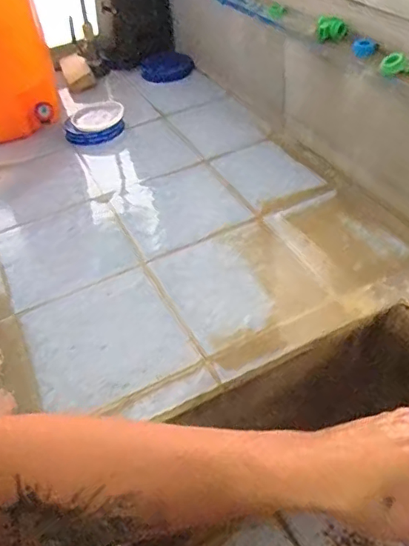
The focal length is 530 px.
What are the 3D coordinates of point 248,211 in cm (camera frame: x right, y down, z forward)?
(7.2, -10.0, 86.7)

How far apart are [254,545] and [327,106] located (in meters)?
0.681

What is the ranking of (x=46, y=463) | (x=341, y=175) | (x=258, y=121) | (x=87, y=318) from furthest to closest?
(x=258, y=121) → (x=341, y=175) → (x=87, y=318) → (x=46, y=463)

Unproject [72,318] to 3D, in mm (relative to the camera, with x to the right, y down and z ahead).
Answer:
(-182, 63, 740)

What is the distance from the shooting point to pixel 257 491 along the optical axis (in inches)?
14.09

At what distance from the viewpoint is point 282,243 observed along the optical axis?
813 millimetres

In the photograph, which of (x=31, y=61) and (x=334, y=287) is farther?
(x=31, y=61)

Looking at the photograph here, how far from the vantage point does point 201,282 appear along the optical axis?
770 mm

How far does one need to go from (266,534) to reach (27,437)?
22.34 inches

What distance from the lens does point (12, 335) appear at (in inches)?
28.70

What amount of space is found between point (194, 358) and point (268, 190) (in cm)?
35.2

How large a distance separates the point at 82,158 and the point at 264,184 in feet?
1.276

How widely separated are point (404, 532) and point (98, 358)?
0.430m

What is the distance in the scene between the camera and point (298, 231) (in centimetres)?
82.8

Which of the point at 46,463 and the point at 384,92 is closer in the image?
the point at 46,463

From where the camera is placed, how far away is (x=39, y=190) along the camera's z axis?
3.203 feet

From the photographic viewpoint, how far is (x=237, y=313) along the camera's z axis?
0.722 metres

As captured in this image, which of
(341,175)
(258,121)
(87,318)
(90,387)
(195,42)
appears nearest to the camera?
(90,387)

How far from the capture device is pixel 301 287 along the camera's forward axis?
0.744m

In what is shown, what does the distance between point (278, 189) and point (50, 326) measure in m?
0.431

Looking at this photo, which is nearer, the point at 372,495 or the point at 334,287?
the point at 372,495

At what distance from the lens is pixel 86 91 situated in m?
1.243

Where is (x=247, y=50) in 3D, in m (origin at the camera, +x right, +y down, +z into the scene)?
(0.085, -0.440, 1.030)
